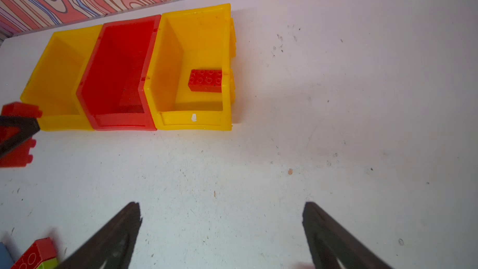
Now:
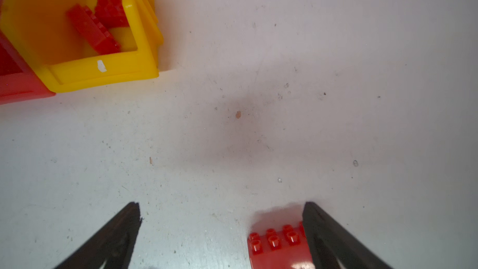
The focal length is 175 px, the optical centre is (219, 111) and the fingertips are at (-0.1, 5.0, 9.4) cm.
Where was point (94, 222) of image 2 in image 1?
[166, 233]
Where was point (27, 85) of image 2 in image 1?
[143, 122]
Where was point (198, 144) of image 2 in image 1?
[254, 189]
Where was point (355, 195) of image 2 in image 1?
out of view
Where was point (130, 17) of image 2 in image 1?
[223, 92]
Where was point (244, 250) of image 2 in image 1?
out of view
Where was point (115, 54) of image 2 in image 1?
[205, 111]
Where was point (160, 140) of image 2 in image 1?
[224, 179]
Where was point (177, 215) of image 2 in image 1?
[231, 246]
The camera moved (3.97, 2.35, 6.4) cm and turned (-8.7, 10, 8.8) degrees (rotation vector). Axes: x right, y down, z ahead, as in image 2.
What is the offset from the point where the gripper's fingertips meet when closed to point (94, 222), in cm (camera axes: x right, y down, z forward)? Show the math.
In image 1: (166, 233)
Lens distortion: small
Without the rotation = (166, 233) rotated by (8.7, -10, -8.8) degrees = (155, 211)
Shift in x = 155 - 94 = 61 px
Pixels from centre = 155 - 219 = -64 px
Depth = (focal length × move right - pixels from centre × move ahead) / shift = (175 × 3.97 - (-64) × 6.4) / 61 = (694.75 - (-409.6)) / 61 = 1104.35 / 61 = 18.1 cm
Right of the camera ≈ -13.0 cm
Down from the camera ≈ 10.8 cm
Offset = (right, down, depth) - fingertips = (-13.0, 10.8, 18.1) - (-0.1, 5.0, 9.4) = (-12.9, 5.8, 8.7) cm
Between the fingers? no
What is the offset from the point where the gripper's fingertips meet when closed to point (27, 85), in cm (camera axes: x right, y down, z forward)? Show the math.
In image 1: (143, 122)
Lens distortion: small
Without the rotation = (143, 122) rotated by (8.7, -10, -8.8) degrees = (105, 110)
Shift in x = 105 - 27 = 78 px
Pixels from centre = 105 - 219 = -114 px
Depth = (focal length × move right - pixels from centre × move ahead) / shift = (175 × 3.97 - (-114) × 6.4) / 78 = (694.75 - (-729.6)) / 78 = 1424.35 / 78 = 18.3 cm
Right of the camera = (x - centre x) × depth / focal length = (27 - 219) × 18.3 / 175 = -20.1 cm
Down from the camera = (y - centre y) × depth / focal length = (85 - 111) × 18.3 / 175 = -2.7 cm
Offset = (right, down, depth) - fingertips = (-20.1, -2.7, 18.3) - (-0.1, 5.0, 9.4) = (-20.0, -7.7, 8.9) cm
Between the fingers? no
